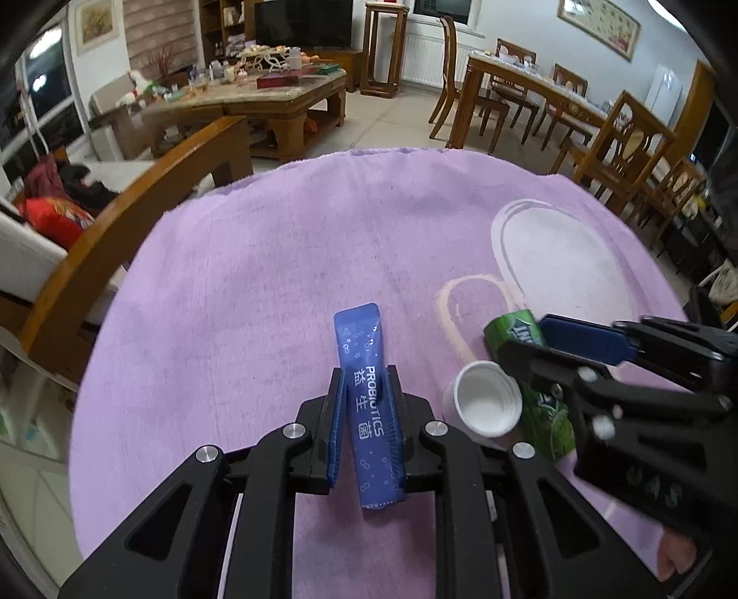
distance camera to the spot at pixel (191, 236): 16.3 cm
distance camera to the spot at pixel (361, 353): 13.0 cm
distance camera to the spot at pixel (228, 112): 114.9 cm
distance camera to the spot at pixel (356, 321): 14.1 cm
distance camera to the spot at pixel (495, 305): 16.1 cm
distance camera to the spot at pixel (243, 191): 18.9 cm
